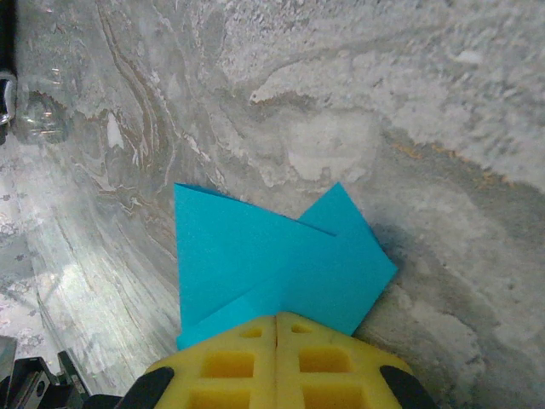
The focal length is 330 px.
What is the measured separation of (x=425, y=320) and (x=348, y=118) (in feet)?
0.139

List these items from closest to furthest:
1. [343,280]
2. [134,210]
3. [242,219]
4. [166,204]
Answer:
[343,280], [242,219], [166,204], [134,210]

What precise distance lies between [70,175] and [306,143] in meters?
0.240

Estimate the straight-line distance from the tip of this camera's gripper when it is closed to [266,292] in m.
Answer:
0.011

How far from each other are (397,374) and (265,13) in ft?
0.270

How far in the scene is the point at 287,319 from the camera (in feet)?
0.278

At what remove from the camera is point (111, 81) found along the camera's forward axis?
0.516 ft

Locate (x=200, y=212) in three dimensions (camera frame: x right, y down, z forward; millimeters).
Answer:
(-25, 3, 114)

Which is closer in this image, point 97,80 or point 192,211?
point 192,211

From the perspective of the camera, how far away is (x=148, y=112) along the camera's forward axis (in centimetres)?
13.4

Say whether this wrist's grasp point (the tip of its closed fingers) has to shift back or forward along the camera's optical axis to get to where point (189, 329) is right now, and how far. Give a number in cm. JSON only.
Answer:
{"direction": "forward", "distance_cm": 4.4}

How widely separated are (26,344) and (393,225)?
2.654 feet

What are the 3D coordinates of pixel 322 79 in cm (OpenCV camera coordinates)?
(1.0, -2.7, 7.0)

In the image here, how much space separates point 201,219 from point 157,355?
0.115 metres

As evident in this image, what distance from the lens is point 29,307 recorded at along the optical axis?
24.98 inches

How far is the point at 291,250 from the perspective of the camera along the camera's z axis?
85 millimetres

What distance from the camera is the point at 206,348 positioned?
0.233 ft

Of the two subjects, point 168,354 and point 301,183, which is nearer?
point 301,183

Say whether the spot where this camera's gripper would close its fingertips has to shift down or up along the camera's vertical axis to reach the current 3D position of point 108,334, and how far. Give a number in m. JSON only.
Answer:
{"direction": "down", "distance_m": 0.067}

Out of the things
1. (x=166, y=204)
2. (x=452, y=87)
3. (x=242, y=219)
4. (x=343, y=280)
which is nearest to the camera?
(x=452, y=87)

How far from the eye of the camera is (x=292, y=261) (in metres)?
0.086

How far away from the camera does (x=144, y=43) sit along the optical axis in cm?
12.6

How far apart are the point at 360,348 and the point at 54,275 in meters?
0.463

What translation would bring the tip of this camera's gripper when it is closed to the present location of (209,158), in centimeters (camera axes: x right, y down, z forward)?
(-2.2, -5.0, 1.4)

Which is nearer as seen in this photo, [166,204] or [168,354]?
[166,204]

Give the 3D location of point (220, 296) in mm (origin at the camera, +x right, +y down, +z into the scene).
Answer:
(-18, 31, 115)

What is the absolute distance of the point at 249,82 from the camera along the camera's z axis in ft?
0.286
